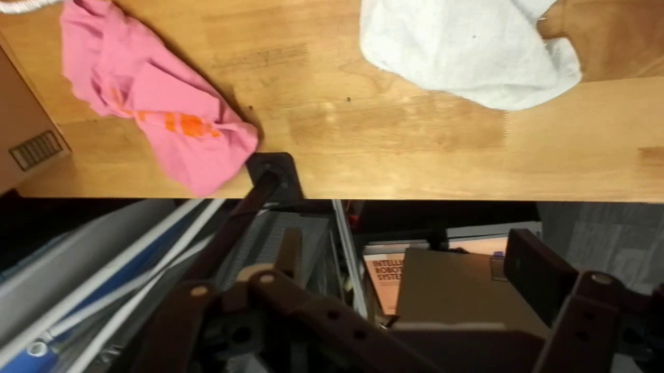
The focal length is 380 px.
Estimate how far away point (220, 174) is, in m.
0.547
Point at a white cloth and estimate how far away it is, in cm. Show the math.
Pixel: (464, 45)
Edges: (364, 55), (576, 55)
Apparent size = 576 - 364 = 212 px
Real size: about 20.9 cm
Depth = focal length * real size / apparent size = 380 * 20.9 / 212 = 37.5 cm
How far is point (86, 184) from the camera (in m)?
0.710
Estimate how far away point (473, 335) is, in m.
0.094
